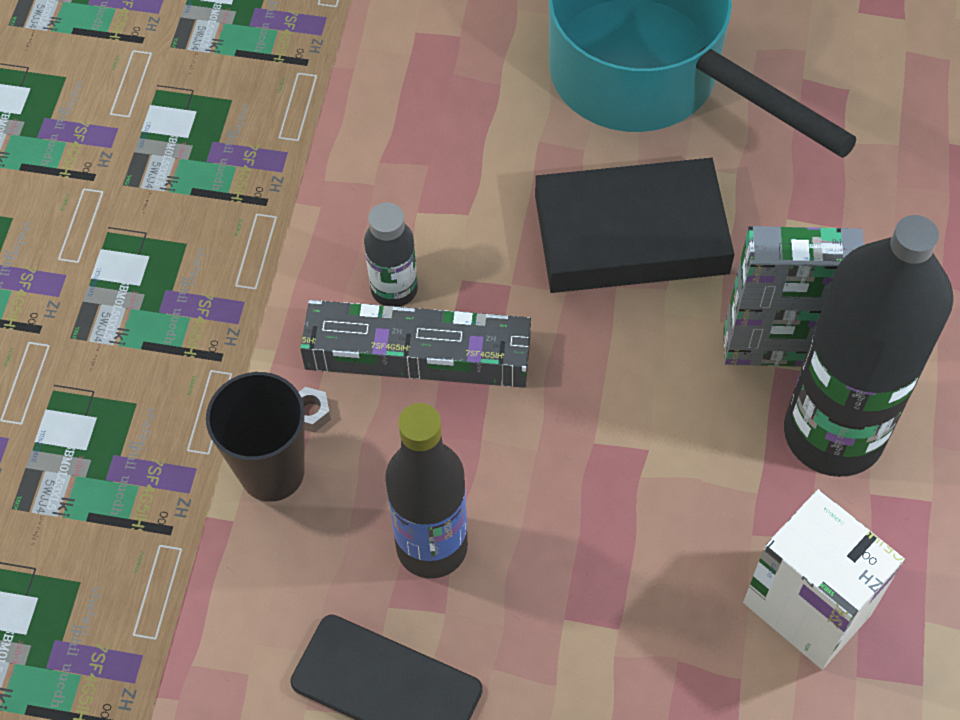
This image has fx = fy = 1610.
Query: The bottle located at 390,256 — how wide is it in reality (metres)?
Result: 0.04 m
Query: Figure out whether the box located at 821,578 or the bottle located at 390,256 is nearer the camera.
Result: the box
